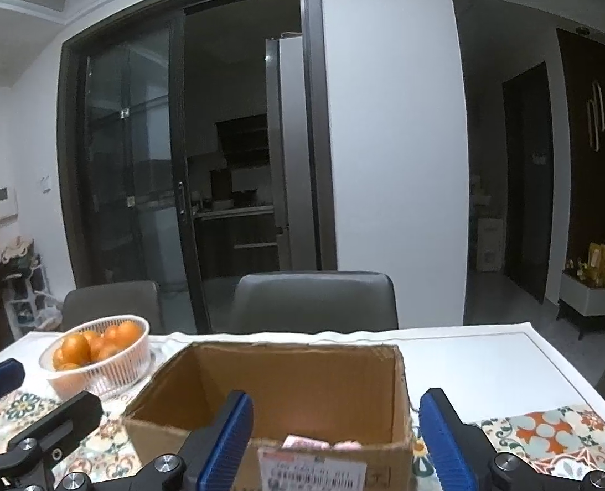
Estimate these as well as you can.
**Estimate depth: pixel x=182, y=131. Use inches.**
Around 62.9 inches.

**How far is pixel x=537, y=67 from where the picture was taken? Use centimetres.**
It's 211.1 centimetres away.

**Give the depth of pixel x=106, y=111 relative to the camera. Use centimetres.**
Roughly 163.9 centimetres.

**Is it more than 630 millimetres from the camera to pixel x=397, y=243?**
yes

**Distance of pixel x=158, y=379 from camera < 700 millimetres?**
yes

